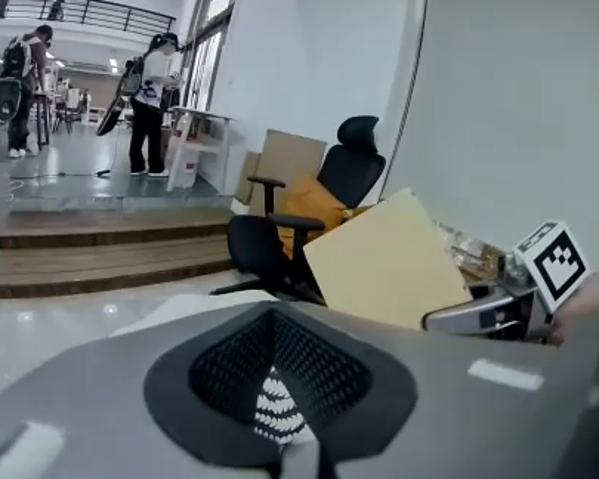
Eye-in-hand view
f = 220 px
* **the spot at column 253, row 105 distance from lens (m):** 1.84
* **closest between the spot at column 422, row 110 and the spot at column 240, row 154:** spot at column 422, row 110
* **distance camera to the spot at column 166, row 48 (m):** 1.41
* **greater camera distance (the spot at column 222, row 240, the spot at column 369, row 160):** spot at column 222, row 240
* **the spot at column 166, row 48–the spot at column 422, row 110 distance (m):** 2.30
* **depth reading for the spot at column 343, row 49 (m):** 1.11
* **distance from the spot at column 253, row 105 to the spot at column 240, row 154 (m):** 0.50
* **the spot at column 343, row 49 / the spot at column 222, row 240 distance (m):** 1.64
